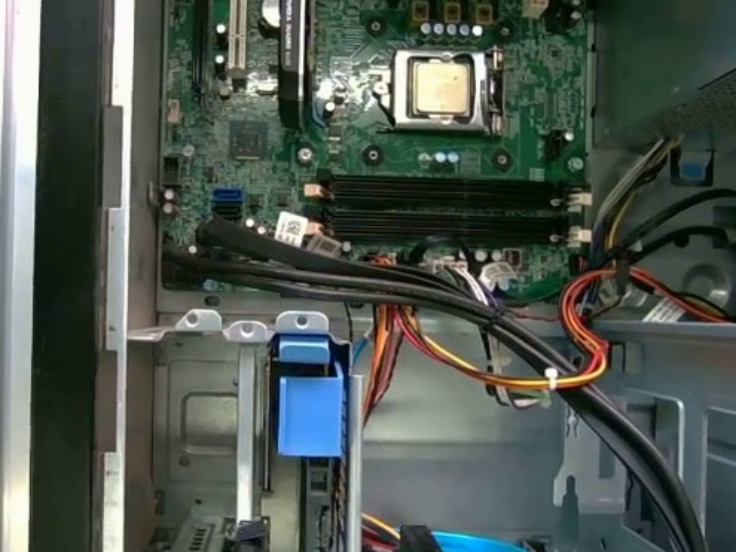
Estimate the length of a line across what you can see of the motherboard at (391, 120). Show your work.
Real size ~ 24.3 cm
Opposite edges: (164, 116), (584, 124)
Size in pixels = sqrt((584 - 164)**2 + (124 - 116)**2) = 420 px
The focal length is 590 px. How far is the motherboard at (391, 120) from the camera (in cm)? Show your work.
Depth = focal length * real size / size in pixels = 590 * 24.3 / 420 = 34.1 cm
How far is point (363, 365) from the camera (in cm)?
28.5
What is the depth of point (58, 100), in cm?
17.5
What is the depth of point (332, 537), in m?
0.202
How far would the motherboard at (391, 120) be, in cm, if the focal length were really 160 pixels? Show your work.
Depth = focal length * real size / size in pixels = 160 * 24.3 / 420 = 9.3 cm
